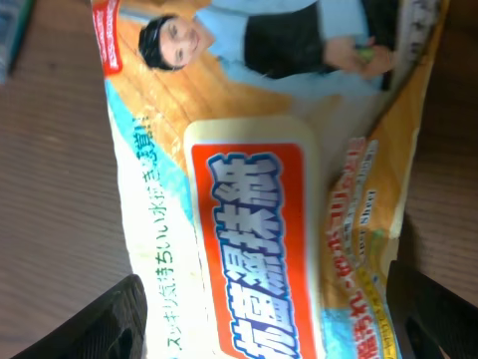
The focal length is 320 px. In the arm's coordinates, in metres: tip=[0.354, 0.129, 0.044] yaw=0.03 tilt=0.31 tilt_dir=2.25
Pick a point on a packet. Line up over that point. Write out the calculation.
Packet: at (241, 105)
Where the gripper would land: (262, 281)
Error right in the image ≈ -0.006 m
Error up in the image ≈ 0.055 m
Image right, in the arm's axes = (cos(yaw), sin(yaw)) = (cos(0.03), sin(0.03)) = (1.000, 0.030)
Image up, in the arm's axes = (-sin(yaw), cos(yaw)) = (-0.030, 1.000)
Move = error right × image right + error up × image up = -0.006 × (1.000, 0.030) + 0.055 × (-0.030, 1.000) = (-0.008, 0.055) m
Target = tip + move = (0.354, 0.129) + (-0.008, 0.055) = (0.346, 0.184) m
Length of the move = √((-0.008)² + 0.055²) = 0.056 m
Lined up already (within 0.02 m)? 0.056 ≥ 0.02, so no
